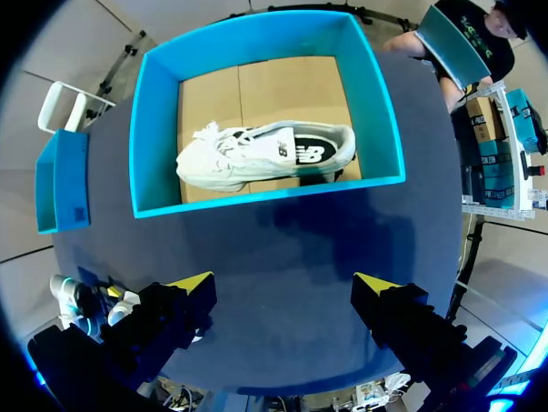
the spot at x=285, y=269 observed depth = 0.358 meters
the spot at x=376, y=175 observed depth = 0.268 meters
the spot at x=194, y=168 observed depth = 0.281 meters
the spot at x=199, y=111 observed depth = 0.341 meters
